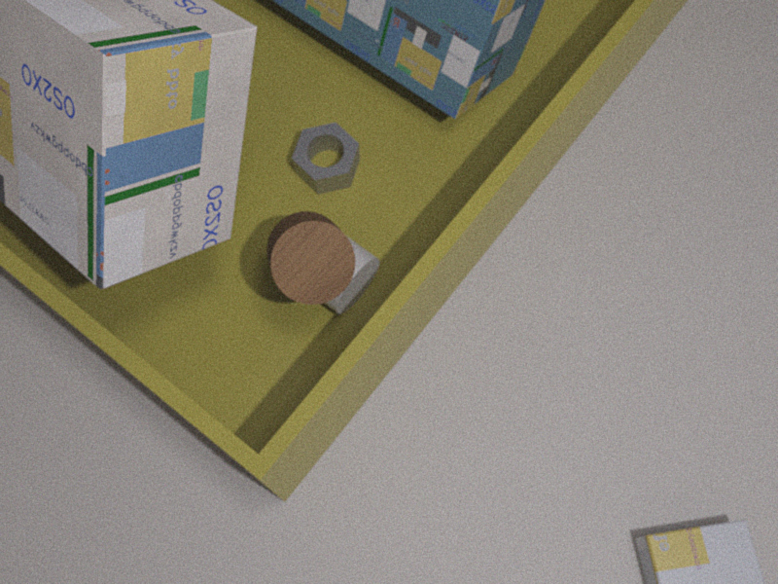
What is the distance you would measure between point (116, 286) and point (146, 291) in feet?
0.055

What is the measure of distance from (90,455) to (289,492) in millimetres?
103

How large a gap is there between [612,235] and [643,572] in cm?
17.3

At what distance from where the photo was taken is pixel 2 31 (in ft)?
0.989

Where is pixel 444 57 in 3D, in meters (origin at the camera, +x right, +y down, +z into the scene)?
(0.029, -0.120, 0.428)

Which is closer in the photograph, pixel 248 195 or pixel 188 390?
pixel 188 390

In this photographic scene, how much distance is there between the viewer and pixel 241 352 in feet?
1.411

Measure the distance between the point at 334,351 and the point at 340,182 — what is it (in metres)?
0.094

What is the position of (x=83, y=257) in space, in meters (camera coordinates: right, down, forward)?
(-0.118, -0.013, 0.322)

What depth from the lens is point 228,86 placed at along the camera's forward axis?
31.4 centimetres

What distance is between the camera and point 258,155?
0.471m

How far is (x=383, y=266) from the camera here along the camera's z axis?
17.55 inches

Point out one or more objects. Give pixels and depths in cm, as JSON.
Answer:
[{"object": "nut", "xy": [321, 143], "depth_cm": 46.3}]

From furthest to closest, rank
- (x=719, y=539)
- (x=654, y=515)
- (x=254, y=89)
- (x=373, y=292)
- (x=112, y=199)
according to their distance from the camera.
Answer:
(x=254, y=89)
(x=373, y=292)
(x=654, y=515)
(x=719, y=539)
(x=112, y=199)

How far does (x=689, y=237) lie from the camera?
45.2 cm

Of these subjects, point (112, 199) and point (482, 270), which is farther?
point (482, 270)

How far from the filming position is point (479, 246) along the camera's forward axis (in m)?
0.427

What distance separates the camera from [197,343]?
43.2cm
